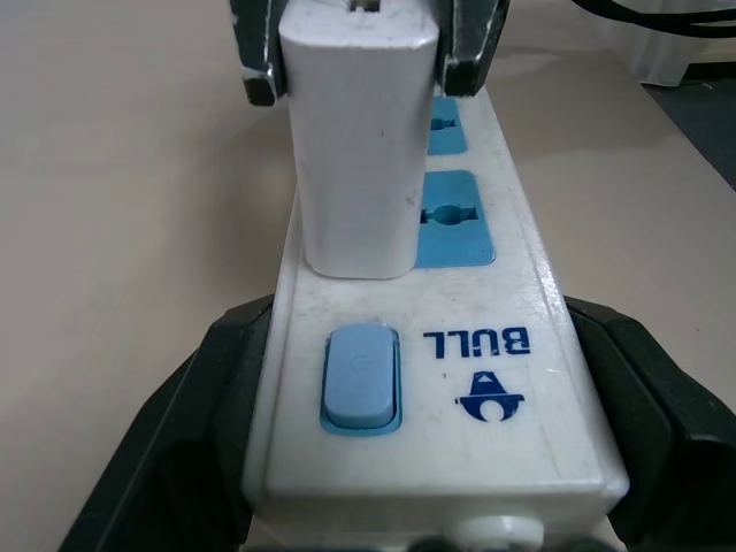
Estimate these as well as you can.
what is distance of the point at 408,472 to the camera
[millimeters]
roughly 64 mm
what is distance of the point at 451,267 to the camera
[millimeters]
roughly 90 mm
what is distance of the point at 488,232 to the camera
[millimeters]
roughly 96 mm
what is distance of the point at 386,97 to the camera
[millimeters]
roughly 66 mm
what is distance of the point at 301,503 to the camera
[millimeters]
roughly 65 mm
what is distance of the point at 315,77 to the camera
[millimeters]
roughly 64 mm
